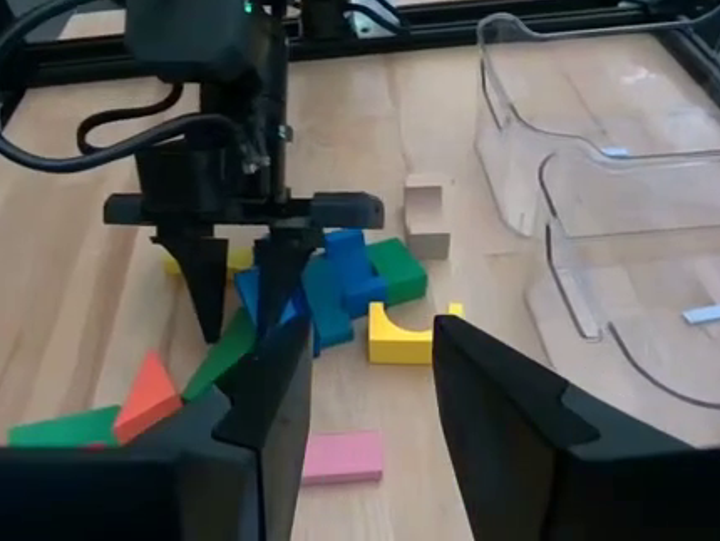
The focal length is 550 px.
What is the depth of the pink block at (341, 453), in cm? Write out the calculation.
True span ≈ 2.5 cm
Endpoints: (341, 434), (343, 481)
Span in the image = √((343 - 341)² + (481 - 434)²) = 47 px
Distance from the camera = focal length · true span / span in the image = 550 · 2.5 / 47 = 29.3 cm
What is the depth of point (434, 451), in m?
0.320
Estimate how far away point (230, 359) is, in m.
0.360
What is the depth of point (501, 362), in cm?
8.2
